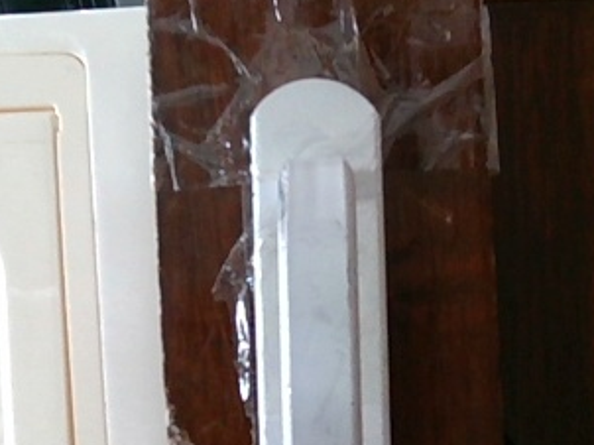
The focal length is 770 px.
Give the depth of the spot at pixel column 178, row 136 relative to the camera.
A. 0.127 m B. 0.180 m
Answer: B. 0.180 m
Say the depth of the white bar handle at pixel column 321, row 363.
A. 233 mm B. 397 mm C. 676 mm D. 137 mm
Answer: D. 137 mm
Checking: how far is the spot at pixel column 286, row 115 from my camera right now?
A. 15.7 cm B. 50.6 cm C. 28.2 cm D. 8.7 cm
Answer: A. 15.7 cm
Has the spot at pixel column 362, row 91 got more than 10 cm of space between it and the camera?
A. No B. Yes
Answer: B. Yes
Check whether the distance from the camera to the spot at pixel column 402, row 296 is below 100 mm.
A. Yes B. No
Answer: B. No
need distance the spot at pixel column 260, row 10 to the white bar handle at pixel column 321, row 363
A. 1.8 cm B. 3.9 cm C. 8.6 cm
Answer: C. 8.6 cm
